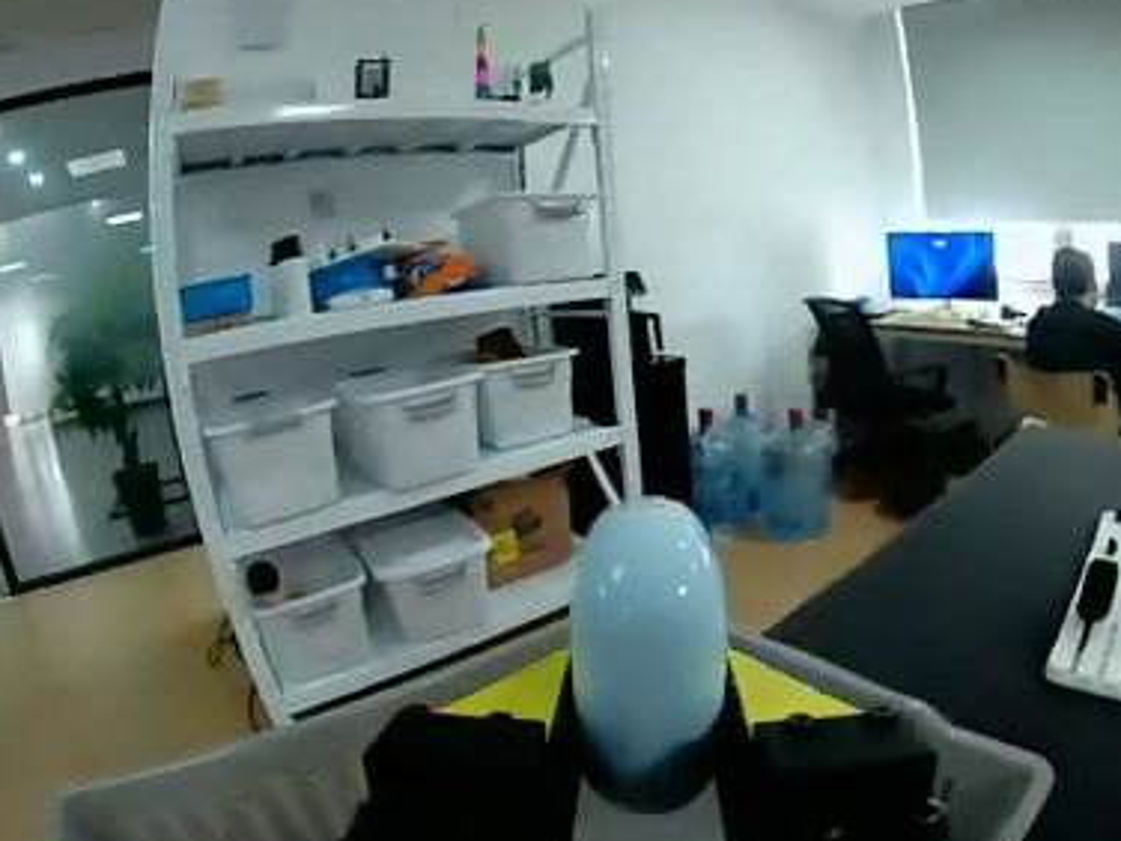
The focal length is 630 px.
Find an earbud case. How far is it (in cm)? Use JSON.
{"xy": [648, 639], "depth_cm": 8.9}
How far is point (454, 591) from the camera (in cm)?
147.1
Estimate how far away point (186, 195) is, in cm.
130.7
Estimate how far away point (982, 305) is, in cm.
278.8
